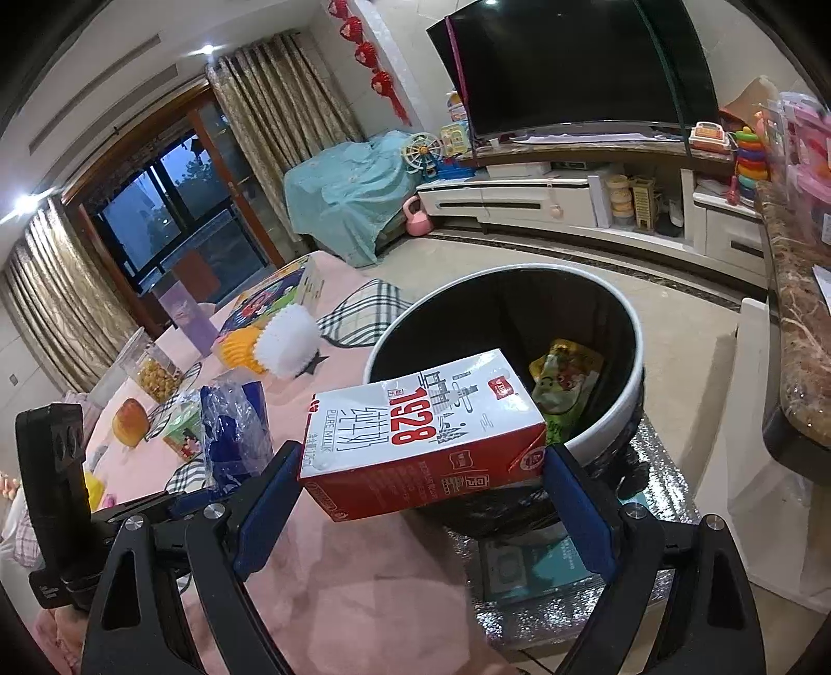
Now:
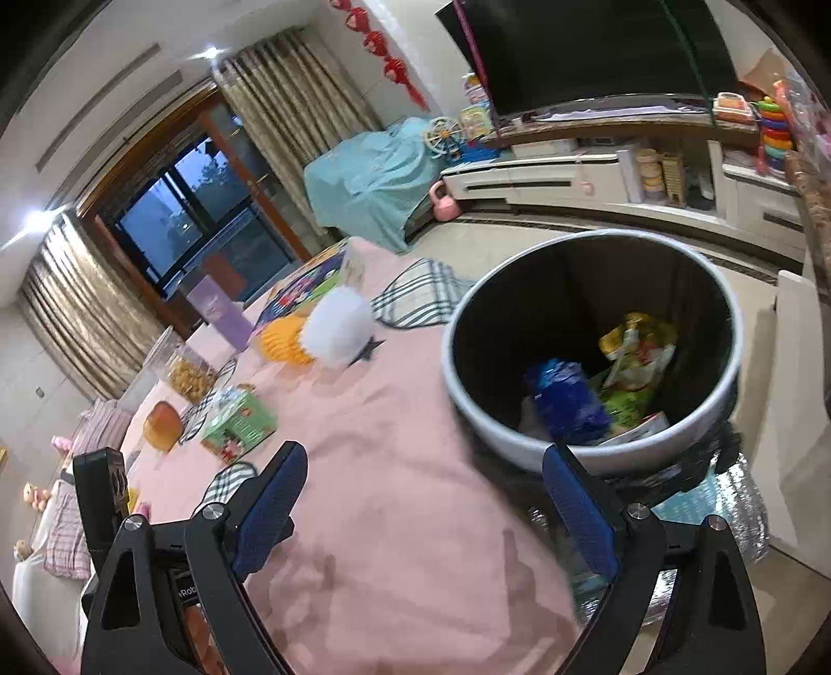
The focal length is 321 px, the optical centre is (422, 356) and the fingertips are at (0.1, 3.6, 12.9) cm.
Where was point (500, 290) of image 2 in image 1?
[430, 317]
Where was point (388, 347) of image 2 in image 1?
[330, 363]
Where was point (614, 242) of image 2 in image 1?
[544, 273]
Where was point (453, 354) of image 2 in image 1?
[371, 374]
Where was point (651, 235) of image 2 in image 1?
[580, 267]
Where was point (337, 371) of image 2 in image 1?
[284, 382]
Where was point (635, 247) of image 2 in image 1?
[562, 281]
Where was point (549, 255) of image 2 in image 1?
[482, 285]
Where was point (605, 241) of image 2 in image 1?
[536, 271]
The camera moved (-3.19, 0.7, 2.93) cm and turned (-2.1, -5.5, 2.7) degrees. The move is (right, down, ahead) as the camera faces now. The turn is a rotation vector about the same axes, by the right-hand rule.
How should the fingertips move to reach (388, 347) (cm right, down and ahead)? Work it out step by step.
In image 1: (330, 363)
Lens distortion: too large to triangulate
Estimated depth ≈ 31.1 cm
Right of the camera = (x - centre x) · depth / focal length = (388 - 422) · 31.1 / 321 = -3.3 cm
Down from the camera = (y - centre y) · depth / focal length = (347 - 356) · 31.1 / 321 = -0.9 cm
Offset = (right, down, depth) - fingertips = (-3.3, -0.9, 31.1) - (0.1, 3.6, 12.9) = (-3.4, -4.5, 18.2) cm
Between the fingers? no
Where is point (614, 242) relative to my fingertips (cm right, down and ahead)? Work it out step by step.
In image 1: (544, 273)
Lens distortion: too large to triangulate
Estimated depth ≈ 21.6 cm
Right of the camera ≈ 15.7 cm
Down from the camera ≈ -9.3 cm
Offset = (right, down, depth) - fingertips = (15.7, -9.3, 21.6) - (0.1, 3.6, 12.9) = (15.6, -12.9, 8.7) cm
Between the fingers? no
